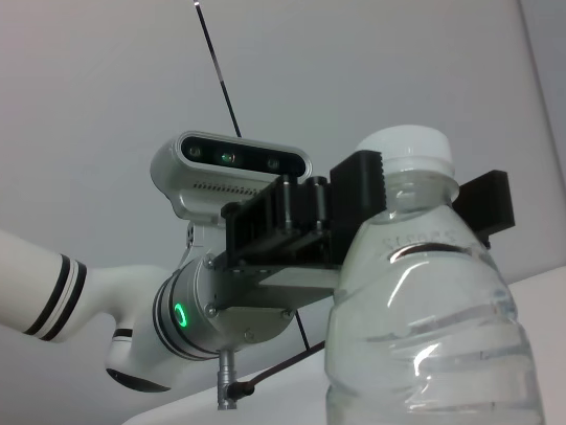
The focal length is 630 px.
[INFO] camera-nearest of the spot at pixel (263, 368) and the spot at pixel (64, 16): The spot at pixel (64, 16)
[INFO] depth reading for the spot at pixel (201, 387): 76.5 cm
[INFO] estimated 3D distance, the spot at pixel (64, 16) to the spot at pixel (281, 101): 25.1 cm
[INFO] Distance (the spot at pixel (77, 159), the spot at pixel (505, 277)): 53.5 cm
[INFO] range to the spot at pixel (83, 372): 74.0 cm
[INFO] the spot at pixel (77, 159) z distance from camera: 70.9 cm
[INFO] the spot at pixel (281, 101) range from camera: 73.4 cm
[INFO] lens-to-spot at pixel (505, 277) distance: 80.0 cm
